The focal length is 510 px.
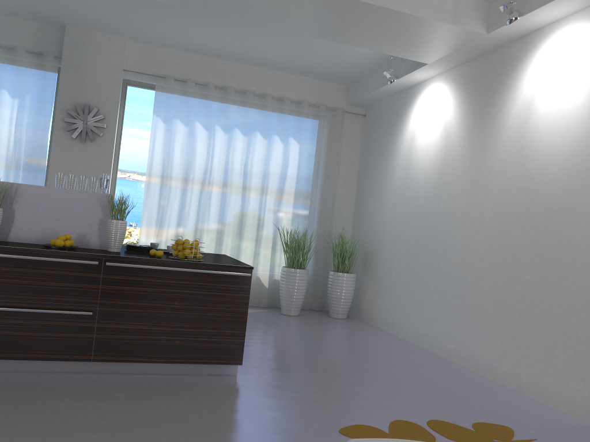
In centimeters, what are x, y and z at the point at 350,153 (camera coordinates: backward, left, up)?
(-798, -87, 105)

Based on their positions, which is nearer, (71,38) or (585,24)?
(585,24)

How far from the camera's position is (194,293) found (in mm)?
3816

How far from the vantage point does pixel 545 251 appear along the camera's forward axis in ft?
13.9

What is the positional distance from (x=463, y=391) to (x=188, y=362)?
224cm

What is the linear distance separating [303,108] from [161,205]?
2517 millimetres

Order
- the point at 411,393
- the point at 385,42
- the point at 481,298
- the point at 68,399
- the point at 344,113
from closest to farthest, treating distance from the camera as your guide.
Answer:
the point at 68,399 < the point at 411,393 < the point at 481,298 < the point at 385,42 < the point at 344,113

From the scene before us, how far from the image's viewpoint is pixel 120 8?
587 centimetres

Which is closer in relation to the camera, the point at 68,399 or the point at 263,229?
the point at 68,399

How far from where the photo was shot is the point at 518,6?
4.44 meters

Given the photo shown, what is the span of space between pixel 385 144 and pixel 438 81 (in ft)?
4.37

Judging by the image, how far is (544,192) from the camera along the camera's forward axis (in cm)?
432

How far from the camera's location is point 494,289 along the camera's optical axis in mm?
4773

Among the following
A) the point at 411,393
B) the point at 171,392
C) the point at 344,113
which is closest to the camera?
the point at 171,392

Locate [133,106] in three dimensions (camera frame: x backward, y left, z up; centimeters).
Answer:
(-711, 225, 160)

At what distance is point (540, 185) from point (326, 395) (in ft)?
8.30

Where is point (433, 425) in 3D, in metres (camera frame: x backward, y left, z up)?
(-3.33, -0.90, -1.33)

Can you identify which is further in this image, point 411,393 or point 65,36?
point 65,36

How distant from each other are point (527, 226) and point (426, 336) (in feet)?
6.13

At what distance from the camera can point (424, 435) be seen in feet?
10.2

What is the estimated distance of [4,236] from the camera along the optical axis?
3848 mm

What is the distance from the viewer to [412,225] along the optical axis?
6276 mm

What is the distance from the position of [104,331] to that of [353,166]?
17.0ft
